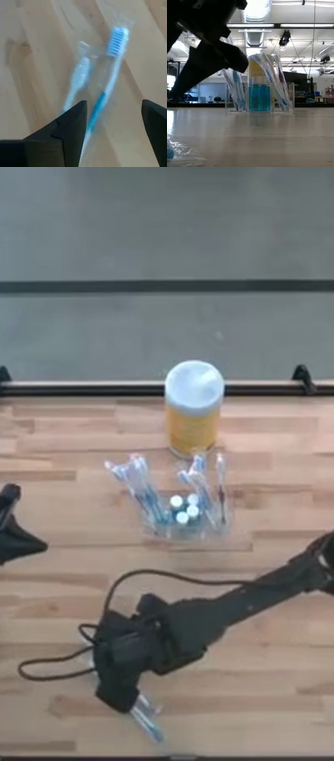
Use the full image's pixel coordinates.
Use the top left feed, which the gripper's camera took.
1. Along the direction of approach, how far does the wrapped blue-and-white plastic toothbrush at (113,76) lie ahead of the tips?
0.038 meters
